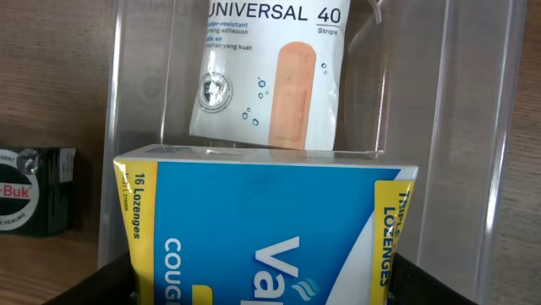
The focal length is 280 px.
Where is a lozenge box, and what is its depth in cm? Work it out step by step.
Pixel: (264, 227)
Opposite edges: (124, 223), (399, 234)
Size in the image = √((399 - 124)² + (234 - 223)²) = 275 px
Actual size ≈ 7.0 cm
Depth = focal length · actual size / size in the image = 280 · 7.0 / 275 = 7.1 cm
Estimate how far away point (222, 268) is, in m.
0.069
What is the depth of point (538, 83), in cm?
17.5
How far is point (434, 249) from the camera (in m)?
0.185
